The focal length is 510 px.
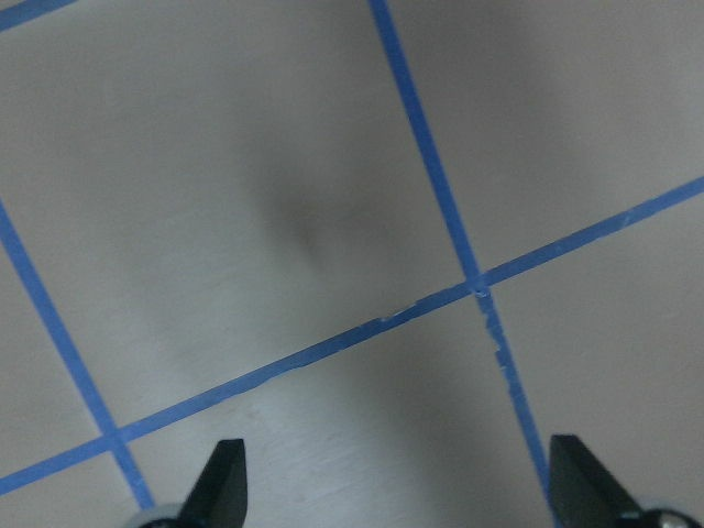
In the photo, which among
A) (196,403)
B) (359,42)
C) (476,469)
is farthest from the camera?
(476,469)

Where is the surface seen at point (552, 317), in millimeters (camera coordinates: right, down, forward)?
(126, 33, 325)

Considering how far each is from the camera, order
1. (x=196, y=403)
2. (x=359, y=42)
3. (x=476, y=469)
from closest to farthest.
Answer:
(x=359, y=42), (x=196, y=403), (x=476, y=469)

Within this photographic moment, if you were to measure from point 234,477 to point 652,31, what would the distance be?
1.095ft

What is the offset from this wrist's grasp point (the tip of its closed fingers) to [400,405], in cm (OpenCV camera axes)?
(1.7, 3.1, 16.3)

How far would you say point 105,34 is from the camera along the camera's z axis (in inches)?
10.80

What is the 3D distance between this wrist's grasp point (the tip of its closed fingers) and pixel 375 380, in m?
0.16

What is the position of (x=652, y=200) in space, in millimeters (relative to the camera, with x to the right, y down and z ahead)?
(187, -41, 320)

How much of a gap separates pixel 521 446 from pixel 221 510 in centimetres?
26.6

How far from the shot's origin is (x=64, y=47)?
27.3 cm

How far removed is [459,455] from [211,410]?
0.528 ft

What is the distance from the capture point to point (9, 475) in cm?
30.5

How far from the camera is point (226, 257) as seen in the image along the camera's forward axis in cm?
29.8

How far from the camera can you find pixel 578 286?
1.062 ft

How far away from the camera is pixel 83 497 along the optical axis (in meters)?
0.31

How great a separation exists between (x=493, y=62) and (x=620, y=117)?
0.285 feet

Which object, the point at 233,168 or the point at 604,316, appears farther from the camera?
the point at 604,316

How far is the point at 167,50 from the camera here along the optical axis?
279 millimetres

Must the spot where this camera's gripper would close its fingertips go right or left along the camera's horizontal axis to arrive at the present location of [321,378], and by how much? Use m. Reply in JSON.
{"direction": "left", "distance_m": 0.033}

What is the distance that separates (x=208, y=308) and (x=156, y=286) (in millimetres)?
32

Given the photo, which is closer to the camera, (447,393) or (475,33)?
(475,33)

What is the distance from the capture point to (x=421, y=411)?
1.068 feet

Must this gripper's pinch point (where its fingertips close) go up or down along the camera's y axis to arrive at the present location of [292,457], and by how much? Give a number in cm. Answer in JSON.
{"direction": "down", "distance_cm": 6.3}

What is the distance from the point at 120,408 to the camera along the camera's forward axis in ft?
1.00

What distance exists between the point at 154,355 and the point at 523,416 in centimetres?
23.5

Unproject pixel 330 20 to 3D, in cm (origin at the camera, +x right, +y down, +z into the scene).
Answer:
(-1.4, -13.7, 28.5)
